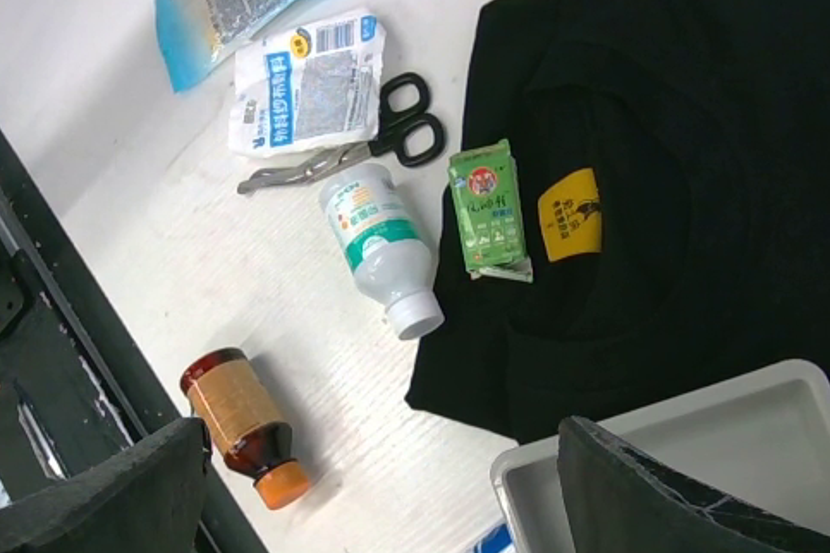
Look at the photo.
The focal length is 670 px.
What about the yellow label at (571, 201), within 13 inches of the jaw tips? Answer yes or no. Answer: Yes.
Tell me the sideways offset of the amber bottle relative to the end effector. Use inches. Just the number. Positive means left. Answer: 3.1
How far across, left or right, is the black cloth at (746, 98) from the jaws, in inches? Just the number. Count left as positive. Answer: -6.9
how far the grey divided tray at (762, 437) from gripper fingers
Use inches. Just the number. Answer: 9.1
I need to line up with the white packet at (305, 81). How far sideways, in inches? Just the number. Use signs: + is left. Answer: 2.0
